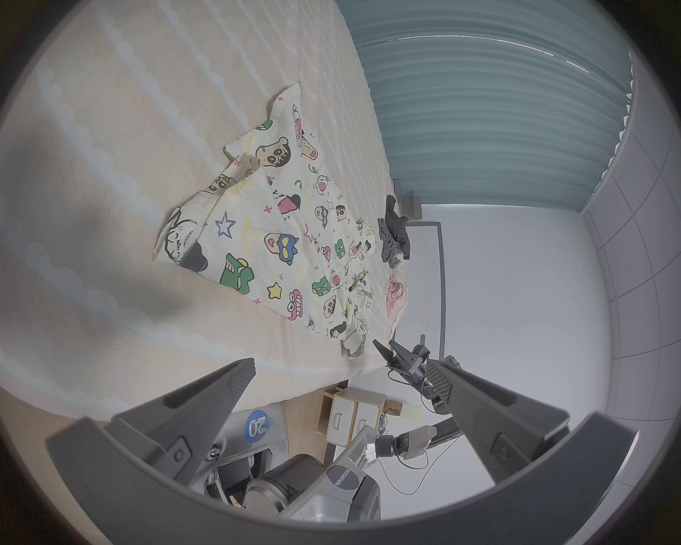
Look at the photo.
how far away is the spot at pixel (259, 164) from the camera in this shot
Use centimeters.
About 15.1 cm.
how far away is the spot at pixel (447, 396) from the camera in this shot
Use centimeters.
About 7.1 cm.
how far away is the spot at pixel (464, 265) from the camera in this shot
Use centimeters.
About 158.2 cm.
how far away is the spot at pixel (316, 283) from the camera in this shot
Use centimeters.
About 30.6 cm.
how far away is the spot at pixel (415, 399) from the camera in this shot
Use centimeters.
About 127.8 cm.
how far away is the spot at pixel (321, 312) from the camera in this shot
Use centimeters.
About 34.1 cm.
